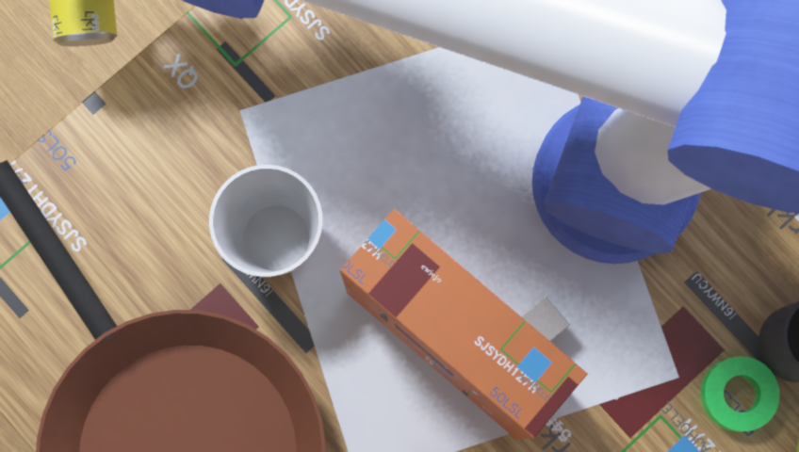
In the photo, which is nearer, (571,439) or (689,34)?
(689,34)

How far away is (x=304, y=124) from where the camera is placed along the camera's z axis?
1.253m

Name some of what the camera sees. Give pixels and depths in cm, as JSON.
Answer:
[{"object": "box", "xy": [460, 328], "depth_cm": 106.2}, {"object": "cup", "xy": [266, 220], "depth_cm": 123.5}]

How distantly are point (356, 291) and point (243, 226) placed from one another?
0.156 m

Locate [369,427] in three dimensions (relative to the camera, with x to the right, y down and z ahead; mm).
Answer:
(-26, 174, 1211)

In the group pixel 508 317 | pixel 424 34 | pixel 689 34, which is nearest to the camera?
pixel 689 34

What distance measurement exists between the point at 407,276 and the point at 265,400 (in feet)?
0.716

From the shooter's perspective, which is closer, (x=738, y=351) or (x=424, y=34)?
(x=424, y=34)

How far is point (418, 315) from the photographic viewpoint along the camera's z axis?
1064 mm

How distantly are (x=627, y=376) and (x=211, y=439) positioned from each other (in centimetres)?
36.2

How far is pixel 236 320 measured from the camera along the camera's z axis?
1.181 metres

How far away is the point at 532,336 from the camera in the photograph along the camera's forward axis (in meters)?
1.061

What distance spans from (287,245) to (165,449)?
20.4 centimetres

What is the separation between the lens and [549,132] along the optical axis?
121.9cm

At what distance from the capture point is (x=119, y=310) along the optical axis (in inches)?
48.31

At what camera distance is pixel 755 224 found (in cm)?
123.9

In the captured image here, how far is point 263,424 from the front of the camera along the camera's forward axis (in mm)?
1208

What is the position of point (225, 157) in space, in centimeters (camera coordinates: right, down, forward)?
(-15.4, -6.1, 124.8)
